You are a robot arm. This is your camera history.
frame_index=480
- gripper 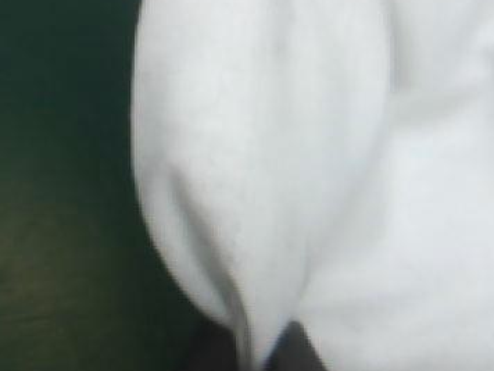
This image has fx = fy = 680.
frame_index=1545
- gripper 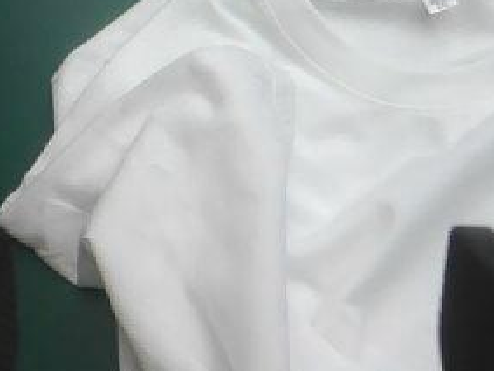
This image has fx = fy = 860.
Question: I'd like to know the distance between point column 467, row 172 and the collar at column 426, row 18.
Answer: 0.083 m

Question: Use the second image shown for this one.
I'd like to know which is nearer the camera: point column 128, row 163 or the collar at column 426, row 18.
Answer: Point column 128, row 163

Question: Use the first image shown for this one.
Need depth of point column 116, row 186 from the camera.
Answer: 0.177 m

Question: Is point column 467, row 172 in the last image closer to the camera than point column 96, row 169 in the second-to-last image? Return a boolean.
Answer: False

